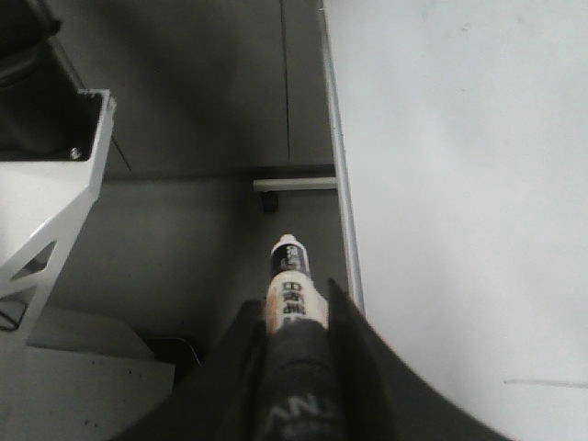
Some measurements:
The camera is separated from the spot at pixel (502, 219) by 32 cm.
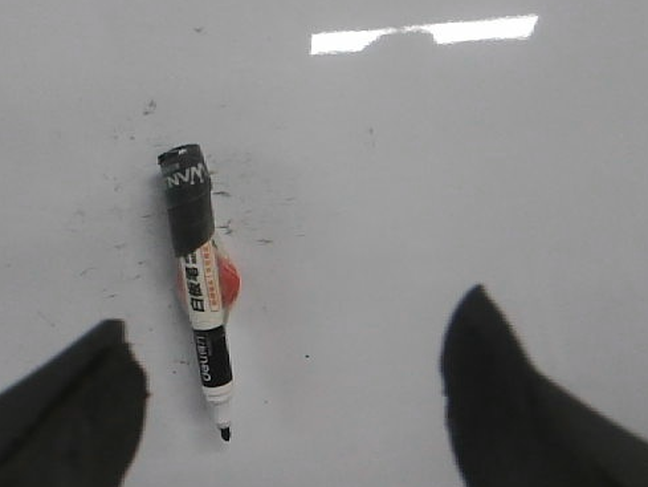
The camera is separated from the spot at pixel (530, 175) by 31 cm.
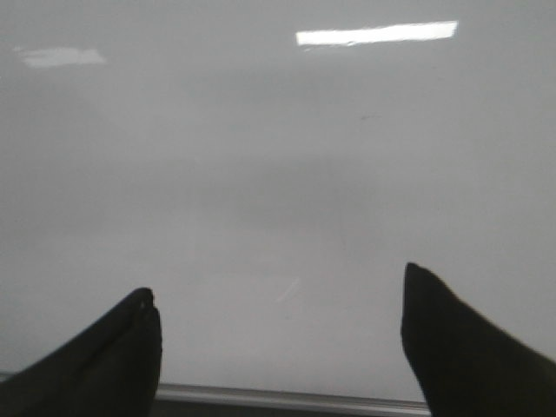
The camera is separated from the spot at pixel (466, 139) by 29 cm.
